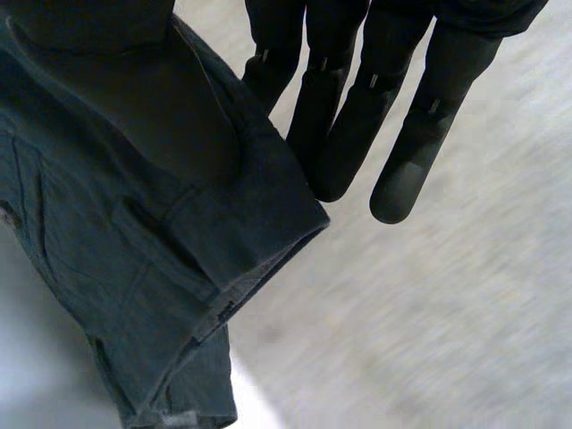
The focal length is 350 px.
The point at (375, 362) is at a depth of 0.480 m.
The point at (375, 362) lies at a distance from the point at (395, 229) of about 0.186 m.
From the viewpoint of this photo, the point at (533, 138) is 0.480 m away.
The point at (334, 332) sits 0.498 m from the camera.
